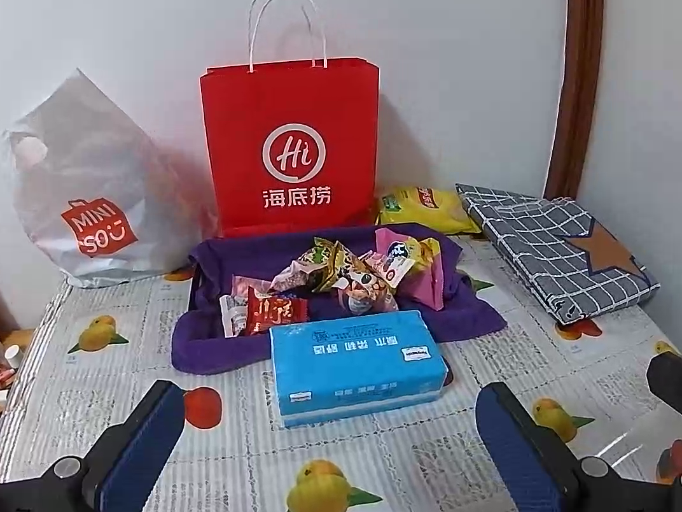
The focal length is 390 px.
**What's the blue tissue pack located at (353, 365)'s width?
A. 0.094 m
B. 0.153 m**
A.

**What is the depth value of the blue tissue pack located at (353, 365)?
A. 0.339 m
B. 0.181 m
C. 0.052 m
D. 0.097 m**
A.

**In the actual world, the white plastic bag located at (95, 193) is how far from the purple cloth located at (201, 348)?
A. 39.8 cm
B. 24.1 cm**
B.

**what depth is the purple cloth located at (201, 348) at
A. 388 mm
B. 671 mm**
A.

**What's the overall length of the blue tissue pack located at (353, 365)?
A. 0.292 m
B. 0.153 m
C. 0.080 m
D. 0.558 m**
B.

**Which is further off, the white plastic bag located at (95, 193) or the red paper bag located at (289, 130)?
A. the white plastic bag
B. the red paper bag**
B.

